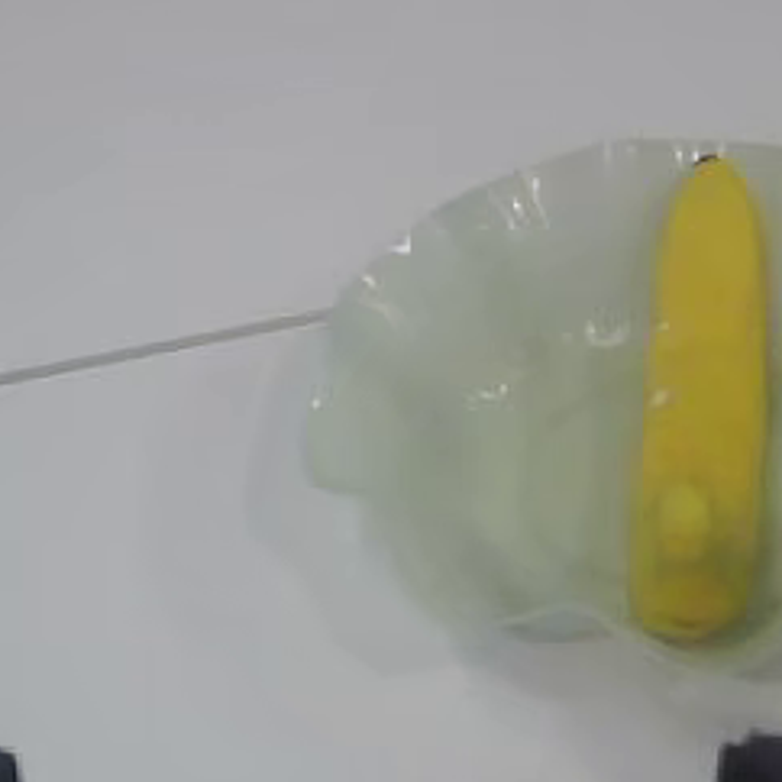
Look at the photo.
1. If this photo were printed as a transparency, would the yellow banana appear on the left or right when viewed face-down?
Left
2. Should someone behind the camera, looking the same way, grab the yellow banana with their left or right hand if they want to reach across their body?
Left
